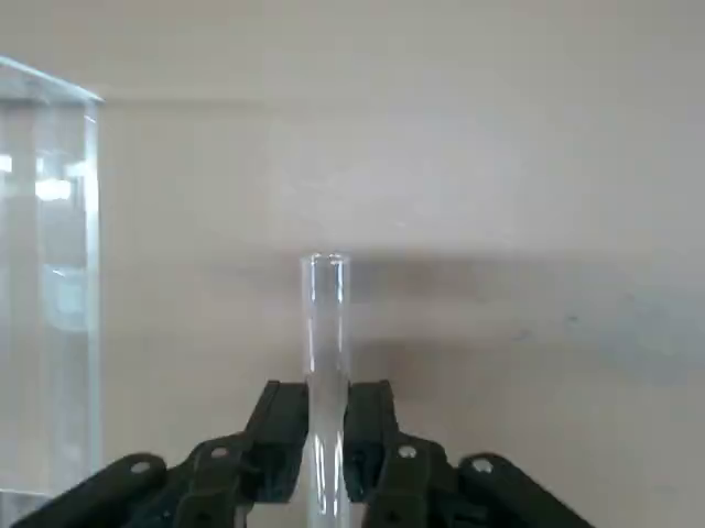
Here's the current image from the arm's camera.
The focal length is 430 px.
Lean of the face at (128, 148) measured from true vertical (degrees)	90
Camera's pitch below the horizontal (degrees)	82
